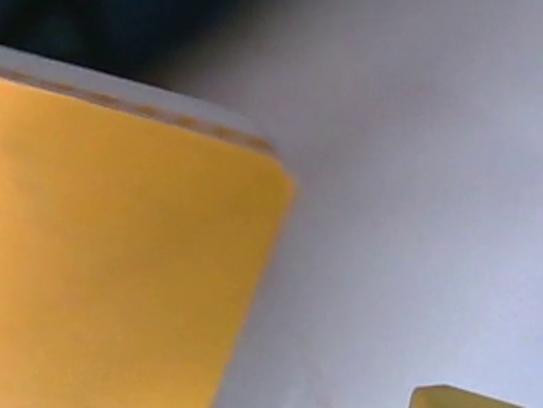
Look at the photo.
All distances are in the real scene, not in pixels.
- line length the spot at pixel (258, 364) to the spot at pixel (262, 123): 77mm
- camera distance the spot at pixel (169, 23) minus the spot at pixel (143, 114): 92mm
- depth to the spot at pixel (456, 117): 198mm
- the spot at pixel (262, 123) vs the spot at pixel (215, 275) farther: the spot at pixel (262, 123)
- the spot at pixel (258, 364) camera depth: 239mm
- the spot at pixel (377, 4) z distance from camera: 209mm
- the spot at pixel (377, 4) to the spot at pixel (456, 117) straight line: 40mm
